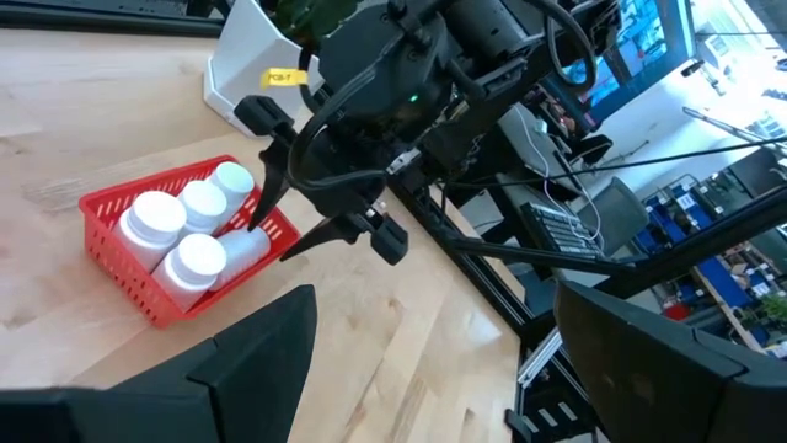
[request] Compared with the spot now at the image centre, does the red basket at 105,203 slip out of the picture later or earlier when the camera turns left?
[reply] later
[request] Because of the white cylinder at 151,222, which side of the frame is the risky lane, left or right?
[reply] left
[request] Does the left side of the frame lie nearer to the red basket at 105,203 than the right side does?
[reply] yes
